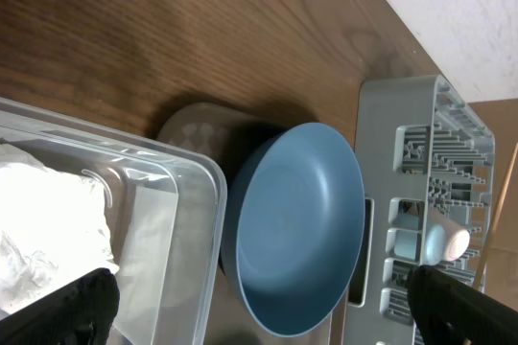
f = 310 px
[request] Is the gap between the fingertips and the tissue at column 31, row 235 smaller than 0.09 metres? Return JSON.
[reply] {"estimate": false}
